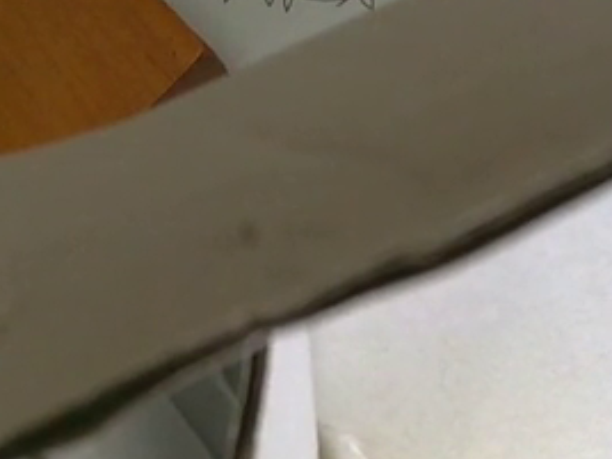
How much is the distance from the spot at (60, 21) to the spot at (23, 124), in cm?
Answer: 1.6 cm
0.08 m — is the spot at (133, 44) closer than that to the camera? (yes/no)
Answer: No
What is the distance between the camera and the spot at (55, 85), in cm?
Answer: 12.7 cm
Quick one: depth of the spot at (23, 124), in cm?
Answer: 12.7 cm
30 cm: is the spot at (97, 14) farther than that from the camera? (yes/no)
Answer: No
